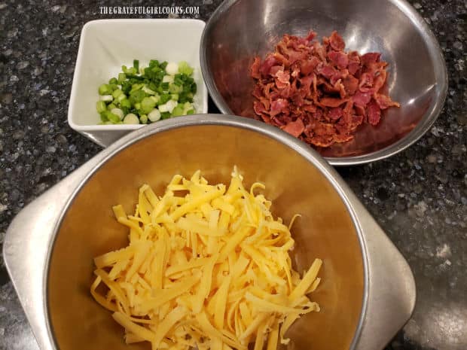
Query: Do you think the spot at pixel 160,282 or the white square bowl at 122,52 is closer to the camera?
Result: the spot at pixel 160,282
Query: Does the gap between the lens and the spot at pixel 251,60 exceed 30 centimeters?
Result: yes
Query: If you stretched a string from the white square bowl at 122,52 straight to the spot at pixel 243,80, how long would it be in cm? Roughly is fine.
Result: 10 centimeters
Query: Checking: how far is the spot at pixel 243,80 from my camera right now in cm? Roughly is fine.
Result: 47 centimeters
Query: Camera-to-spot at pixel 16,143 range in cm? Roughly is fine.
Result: 45 centimeters
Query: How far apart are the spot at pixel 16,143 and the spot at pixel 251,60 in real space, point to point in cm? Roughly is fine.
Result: 20 centimeters
